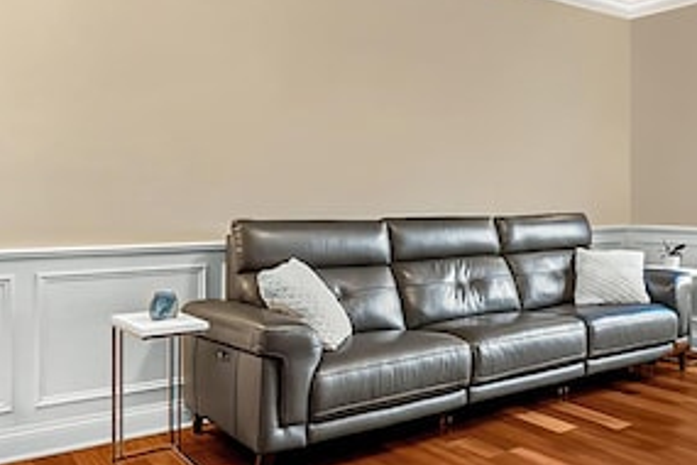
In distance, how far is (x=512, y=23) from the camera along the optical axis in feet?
16.7

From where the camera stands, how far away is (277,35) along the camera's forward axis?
419cm

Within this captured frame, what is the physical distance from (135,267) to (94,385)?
1.81 ft

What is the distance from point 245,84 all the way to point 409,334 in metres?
1.56

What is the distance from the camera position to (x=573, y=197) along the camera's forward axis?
544cm

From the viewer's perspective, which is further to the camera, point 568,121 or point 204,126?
point 568,121

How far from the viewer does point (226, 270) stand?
395 cm

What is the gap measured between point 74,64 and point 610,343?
305 cm

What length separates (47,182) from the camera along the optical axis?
3.66 metres

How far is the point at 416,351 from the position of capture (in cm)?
347

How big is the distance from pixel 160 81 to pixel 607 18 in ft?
11.3

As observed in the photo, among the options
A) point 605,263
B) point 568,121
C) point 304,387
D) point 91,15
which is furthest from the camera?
point 568,121

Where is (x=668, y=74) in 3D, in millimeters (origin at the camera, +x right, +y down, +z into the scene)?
(2402, -1185, 5365)

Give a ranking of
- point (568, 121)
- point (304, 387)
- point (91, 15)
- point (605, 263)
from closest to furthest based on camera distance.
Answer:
point (304, 387), point (91, 15), point (605, 263), point (568, 121)

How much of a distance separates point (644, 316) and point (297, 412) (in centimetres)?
224

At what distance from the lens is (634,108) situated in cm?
567

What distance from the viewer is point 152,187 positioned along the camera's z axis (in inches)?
153

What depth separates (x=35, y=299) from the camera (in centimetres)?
364

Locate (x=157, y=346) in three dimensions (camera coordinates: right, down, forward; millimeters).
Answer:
(-888, 542, 3955)

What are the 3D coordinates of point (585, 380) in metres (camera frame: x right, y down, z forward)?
(1.43, 0.89, 4.46)

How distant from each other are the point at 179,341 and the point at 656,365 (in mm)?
2989

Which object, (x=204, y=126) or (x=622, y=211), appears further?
(x=622, y=211)

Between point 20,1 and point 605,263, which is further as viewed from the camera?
point 605,263
